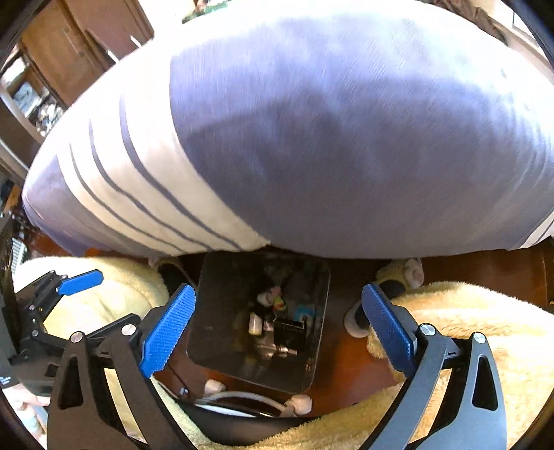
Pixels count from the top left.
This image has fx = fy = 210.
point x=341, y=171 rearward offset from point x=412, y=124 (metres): 0.03
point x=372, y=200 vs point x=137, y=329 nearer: point x=137, y=329
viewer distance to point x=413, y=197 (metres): 0.11
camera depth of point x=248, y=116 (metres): 0.09
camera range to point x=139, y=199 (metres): 0.15
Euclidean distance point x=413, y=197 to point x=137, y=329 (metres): 0.15
